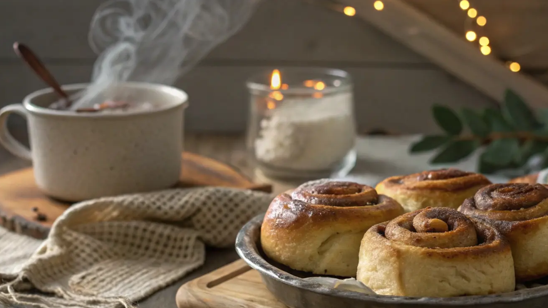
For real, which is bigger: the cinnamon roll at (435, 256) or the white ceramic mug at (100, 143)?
white ceramic mug
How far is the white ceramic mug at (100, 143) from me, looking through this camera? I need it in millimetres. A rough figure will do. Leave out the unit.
876
